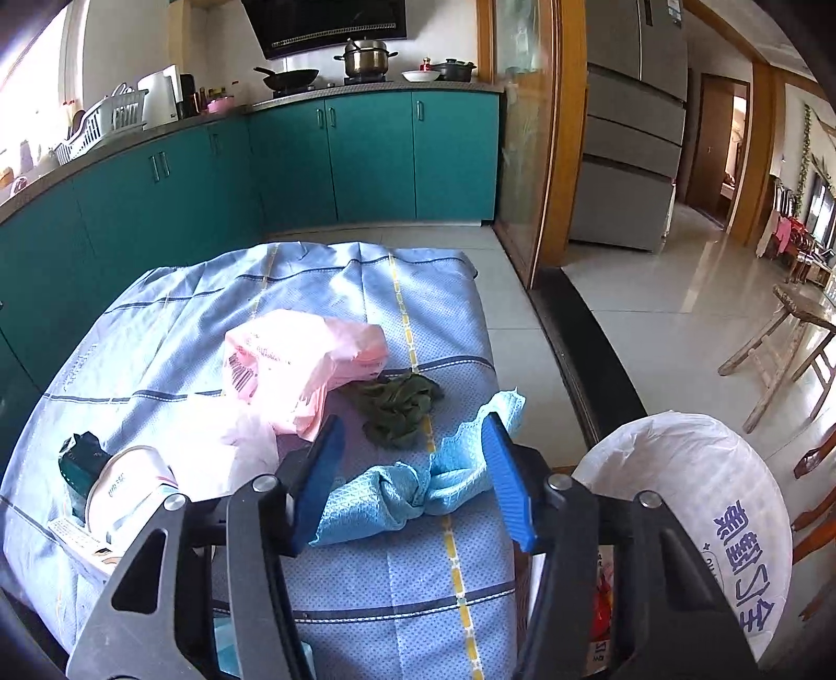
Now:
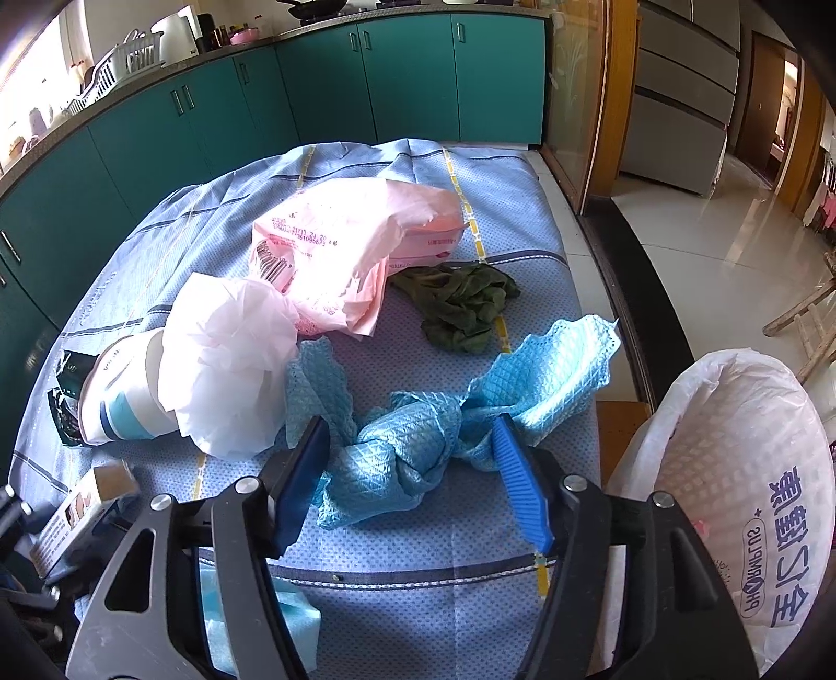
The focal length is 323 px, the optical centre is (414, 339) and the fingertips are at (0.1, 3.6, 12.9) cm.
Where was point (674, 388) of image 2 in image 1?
[584, 461]
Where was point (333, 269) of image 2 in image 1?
[287, 385]
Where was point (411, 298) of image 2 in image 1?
[354, 405]
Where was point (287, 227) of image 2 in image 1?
[252, 344]
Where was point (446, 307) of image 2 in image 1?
[381, 412]
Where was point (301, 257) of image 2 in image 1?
[264, 369]
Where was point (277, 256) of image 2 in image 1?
[245, 365]
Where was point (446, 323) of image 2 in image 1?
[380, 425]
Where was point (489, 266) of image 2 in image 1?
[418, 375]
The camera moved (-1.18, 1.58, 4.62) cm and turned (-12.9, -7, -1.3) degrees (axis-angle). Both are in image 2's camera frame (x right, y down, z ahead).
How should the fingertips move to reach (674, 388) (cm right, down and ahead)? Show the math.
Match in image 1: (584, 461)
Lens distortion: too large to triangulate
Depth ≈ 13.6 cm
Right of the camera ≈ 14.7 cm
Down from the camera ≈ 2.7 cm
From the fingertips = (right, down, depth) − fingertips = (14.7, 2.7, 13.6) − (0.1, 3.6, 12.9) = (14.6, -0.9, 0.7) cm
Would the fingertips close on that exact spot? no
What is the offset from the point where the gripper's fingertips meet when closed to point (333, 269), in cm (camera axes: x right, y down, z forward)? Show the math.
Match in image 1: (287, 385)
Lens distortion: too large to triangulate
Depth ≈ 14.4 cm
Right of the camera ≈ -3.8 cm
Down from the camera ≈ -3.3 cm
From the fingertips = (right, down, depth) − fingertips = (-3.8, -3.3, 14.4) − (0.1, 3.6, 12.9) = (-3.9, -6.9, 1.5) cm
Would the fingertips close on that exact spot? no
